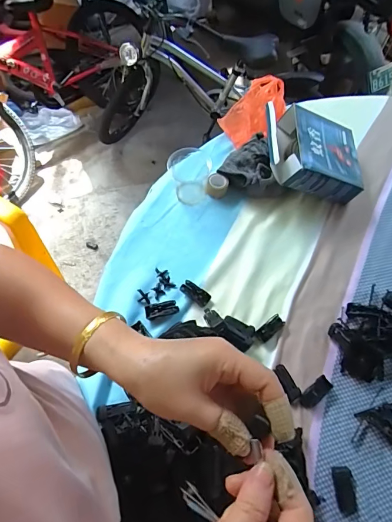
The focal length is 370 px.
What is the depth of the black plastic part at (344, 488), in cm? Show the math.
Opposite edges: (340, 466), (350, 516)
Actual size ≈ 6.0 cm
Apparent size = √((350 - 340)² + (516 - 466)²) = 51 px
Depth = focal length · actual size / apparent size = 370 · 6.0 / 51 = 43.5 cm
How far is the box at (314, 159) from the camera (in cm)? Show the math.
Opposite edges: (298, 103), (298, 191)
Actual size ≈ 15.2 cm
Apparent size = 191 - 103 = 88 px
Depth = focal length · actual size / apparent size = 370 · 15.2 / 88 = 63.9 cm
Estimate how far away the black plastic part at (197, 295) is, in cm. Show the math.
Opposite edges: (182, 284), (208, 303)
Actual size ≈ 4.8 cm
Apparent size = √((208 - 182)² + (303 - 284)²) = 32 px
Depth = focal length · actual size / apparent size = 370 · 4.8 / 32 = 55.5 cm
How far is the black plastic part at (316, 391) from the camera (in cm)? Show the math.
Opposite edges: (302, 406), (328, 380)
Actual size ≈ 5.0 cm
Apparent size = √((328 - 302)² + (406 - 380)²) = 37 px
Depth = focal length · actual size / apparent size = 370 · 5.0 / 37 = 50.0 cm
